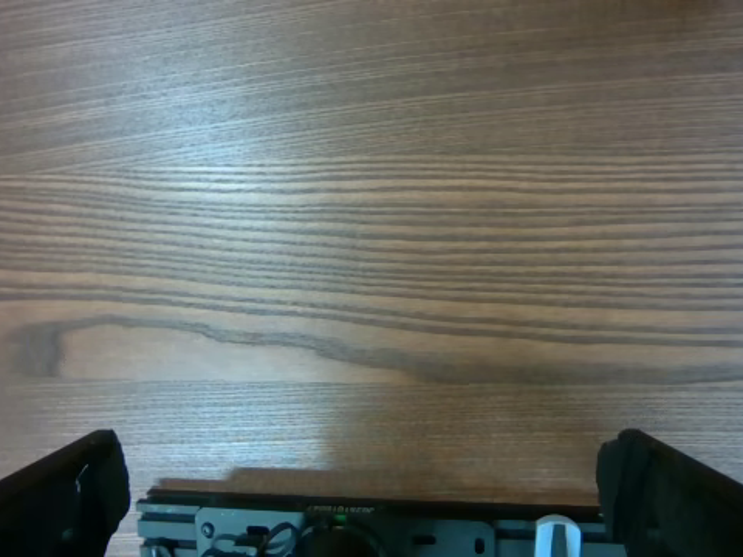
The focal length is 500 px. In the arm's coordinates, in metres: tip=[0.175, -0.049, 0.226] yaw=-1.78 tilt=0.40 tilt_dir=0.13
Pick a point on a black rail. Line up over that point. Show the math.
Black rail: pixel (494, 509)
Where the gripper would land: (420, 304)
Error right in the image ≈ 0.052 m
Error up in the image ≈ -0.133 m
Image right, in the arm's axes = (cos(yaw), sin(yaw)) = (cos(-1.78), sin(-1.78)) = (-0.208, -0.978)
Image up, in the arm's axes = (-sin(yaw), cos(yaw)) = (0.978, -0.208)
Move = error right · image right + error up · image up = 0.052 · (-0.208, -0.978) + (-0.133) · (0.978, -0.208) = (-0.141, -0.023) m
Goal = tip + move = (0.175, -0.049) + (-0.141, -0.023) = (0.034, -0.072) m
Length of the move = √((-0.141)² + (-0.023)²) = 0.143 m
Lined up already (within 0.02 m)? 0.143 ≥ 0.02, so no
